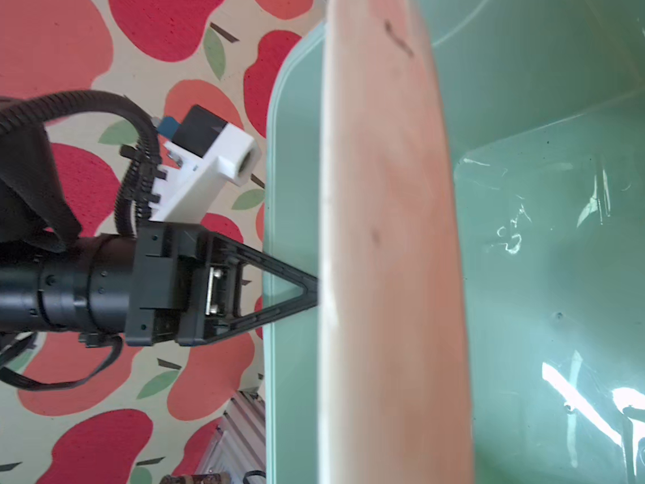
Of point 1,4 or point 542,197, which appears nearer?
point 542,197

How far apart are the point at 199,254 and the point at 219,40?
534mm

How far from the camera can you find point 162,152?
0.265 meters

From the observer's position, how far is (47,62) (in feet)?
1.856

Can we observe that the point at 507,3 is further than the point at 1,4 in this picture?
No

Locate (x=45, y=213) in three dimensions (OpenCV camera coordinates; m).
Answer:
(-0.142, -0.014, 0.240)

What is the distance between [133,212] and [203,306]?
0.074m

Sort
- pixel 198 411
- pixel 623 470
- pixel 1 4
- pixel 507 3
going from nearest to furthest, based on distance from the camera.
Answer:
pixel 507 3 → pixel 623 470 → pixel 1 4 → pixel 198 411

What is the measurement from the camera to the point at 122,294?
241 mm

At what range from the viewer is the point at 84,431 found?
2.260 feet

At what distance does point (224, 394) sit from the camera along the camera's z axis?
0.808 m

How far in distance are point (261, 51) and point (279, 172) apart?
1.668 feet

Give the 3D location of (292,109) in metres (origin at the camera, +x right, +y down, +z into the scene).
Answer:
(-0.017, -0.082, 0.266)

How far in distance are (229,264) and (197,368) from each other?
59.3cm

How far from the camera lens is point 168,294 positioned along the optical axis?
0.729ft

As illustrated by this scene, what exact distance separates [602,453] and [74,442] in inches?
29.56

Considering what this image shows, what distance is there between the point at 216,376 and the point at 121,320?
1.920 feet

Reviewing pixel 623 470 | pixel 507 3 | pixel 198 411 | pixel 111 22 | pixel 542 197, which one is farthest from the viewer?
pixel 198 411

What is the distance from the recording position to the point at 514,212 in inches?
11.28

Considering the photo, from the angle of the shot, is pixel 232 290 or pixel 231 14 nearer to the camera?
pixel 232 290

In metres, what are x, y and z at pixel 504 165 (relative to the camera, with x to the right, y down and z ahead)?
(0.154, -0.061, 0.298)

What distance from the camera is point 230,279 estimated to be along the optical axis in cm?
23.5

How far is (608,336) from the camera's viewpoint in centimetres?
22.3
